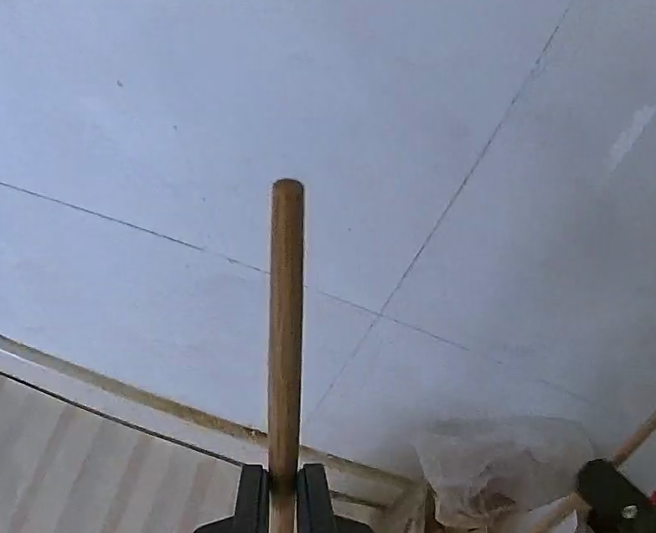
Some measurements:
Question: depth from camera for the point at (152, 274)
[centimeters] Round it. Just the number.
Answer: 34

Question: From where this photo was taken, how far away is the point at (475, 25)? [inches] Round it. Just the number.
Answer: 9

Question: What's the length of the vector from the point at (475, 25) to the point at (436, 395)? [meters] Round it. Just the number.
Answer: 0.27

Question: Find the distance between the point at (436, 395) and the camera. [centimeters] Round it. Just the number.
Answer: 39

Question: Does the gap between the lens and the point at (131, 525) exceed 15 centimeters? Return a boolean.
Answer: True

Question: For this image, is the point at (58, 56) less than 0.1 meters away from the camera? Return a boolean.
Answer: False

